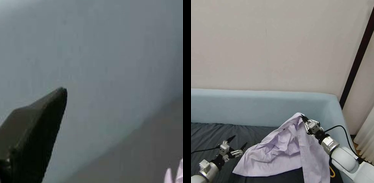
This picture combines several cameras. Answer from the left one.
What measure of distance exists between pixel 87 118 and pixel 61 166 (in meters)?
0.121

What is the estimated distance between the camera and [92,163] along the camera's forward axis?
1.861 feet

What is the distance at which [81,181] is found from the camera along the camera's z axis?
1.732ft

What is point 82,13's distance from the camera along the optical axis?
552 millimetres

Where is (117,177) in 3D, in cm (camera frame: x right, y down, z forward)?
(6.1, 14.8, 48.2)

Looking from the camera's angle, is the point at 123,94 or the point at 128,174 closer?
the point at 128,174

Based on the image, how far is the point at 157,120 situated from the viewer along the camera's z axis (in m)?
0.617

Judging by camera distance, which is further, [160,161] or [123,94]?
[123,94]

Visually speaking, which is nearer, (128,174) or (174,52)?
(128,174)

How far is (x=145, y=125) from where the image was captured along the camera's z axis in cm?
61.2

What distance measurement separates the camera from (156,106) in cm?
67.4

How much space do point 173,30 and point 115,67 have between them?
0.700 feet

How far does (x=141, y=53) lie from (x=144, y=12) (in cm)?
8.9

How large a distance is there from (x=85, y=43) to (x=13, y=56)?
0.168 metres

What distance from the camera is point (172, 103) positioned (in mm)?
670

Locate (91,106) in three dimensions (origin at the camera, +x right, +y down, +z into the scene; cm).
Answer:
(0.2, 3.1, 60.2)

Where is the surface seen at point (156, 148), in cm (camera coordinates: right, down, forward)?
(16.1, 10.6, 50.9)

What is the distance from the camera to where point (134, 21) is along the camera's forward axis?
1.956 ft

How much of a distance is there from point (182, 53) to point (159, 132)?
0.781ft

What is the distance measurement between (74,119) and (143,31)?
27.3 centimetres

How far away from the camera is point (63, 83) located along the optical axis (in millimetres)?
566
